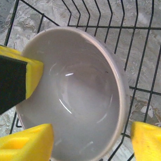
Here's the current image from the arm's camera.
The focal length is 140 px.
Input: The lavender bowl at (x=83, y=98): still ahead of the fingertips after they advance 8.4 centimeters in the direction they face? Write 1 for yes and 0 for no.
Output: 0
Input: distance left right from fingers to the lavender bowl at (x=83, y=98)? Tell me briefly.
Output: Best guess: 0.9 centimeters to the left.
